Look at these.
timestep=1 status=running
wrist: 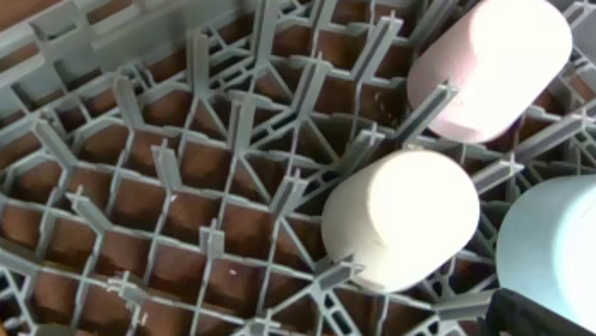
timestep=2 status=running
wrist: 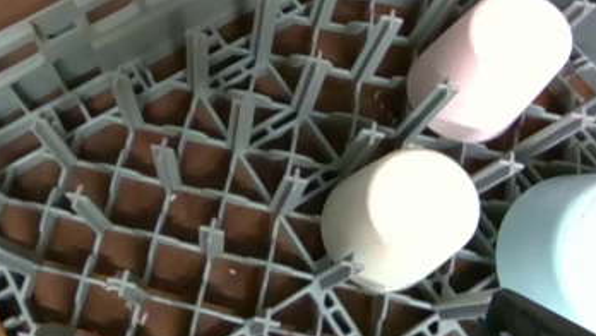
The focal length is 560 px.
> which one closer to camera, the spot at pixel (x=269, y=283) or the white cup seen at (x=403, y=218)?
white cup seen at (x=403, y=218)
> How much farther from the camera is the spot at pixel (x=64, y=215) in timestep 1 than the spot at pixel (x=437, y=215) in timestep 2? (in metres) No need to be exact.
0.06
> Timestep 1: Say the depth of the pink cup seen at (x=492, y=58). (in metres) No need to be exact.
0.33
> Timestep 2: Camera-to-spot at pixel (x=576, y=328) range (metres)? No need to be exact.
0.09
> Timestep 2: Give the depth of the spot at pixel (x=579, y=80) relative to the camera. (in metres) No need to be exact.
0.45
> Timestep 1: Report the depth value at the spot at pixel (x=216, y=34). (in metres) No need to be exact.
0.42
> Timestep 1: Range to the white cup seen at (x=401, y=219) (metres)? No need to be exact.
0.29
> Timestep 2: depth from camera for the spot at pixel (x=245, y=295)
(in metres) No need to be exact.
0.37
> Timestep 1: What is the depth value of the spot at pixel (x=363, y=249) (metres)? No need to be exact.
0.31
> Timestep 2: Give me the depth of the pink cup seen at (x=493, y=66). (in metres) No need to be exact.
0.33
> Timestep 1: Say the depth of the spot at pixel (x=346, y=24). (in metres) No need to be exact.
0.44
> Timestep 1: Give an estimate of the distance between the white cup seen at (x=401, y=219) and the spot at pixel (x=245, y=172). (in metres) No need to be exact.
0.13
